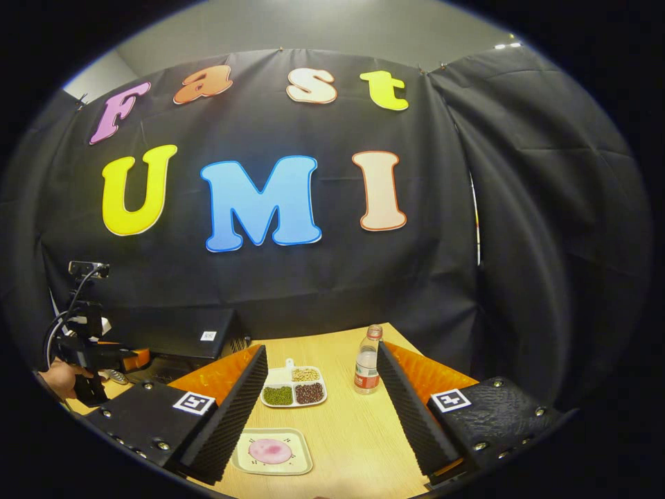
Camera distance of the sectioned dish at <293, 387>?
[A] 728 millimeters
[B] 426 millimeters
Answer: B
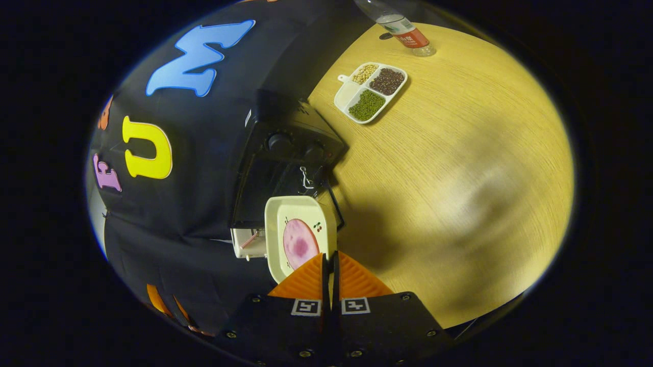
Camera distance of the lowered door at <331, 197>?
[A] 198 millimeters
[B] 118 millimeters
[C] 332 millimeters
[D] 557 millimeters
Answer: C
